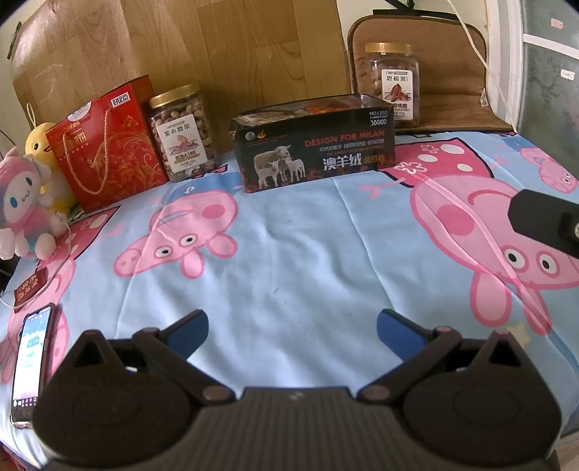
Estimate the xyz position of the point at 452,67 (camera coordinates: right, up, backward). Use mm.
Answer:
(366, 424, -445)

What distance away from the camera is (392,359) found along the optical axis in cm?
15.9

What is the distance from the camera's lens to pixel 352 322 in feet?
0.608

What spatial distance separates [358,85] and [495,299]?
492 millimetres

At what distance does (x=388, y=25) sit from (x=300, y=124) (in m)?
0.376

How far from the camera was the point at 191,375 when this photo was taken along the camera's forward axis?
0.065 meters

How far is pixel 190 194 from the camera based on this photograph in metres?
0.369

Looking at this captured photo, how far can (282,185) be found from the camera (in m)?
0.336

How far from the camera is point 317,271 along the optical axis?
0.733 ft

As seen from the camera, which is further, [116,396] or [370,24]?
[370,24]

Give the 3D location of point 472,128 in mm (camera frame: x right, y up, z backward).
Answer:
(347, 236, -409)

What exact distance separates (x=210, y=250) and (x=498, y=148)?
0.486 metres

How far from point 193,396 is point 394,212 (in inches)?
9.92

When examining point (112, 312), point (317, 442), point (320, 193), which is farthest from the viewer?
point (320, 193)

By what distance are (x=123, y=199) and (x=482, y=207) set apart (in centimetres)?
55.2

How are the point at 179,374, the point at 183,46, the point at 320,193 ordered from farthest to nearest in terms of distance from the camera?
the point at 183,46
the point at 320,193
the point at 179,374

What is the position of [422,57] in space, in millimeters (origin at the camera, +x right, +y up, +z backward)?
(275, 416, -430)

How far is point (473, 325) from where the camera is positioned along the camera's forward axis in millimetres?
162

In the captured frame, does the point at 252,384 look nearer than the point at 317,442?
No

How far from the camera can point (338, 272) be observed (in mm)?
219

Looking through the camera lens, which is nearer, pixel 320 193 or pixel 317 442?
pixel 317 442

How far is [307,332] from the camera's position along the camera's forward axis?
0.185 m

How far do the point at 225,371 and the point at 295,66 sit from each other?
53.3 centimetres
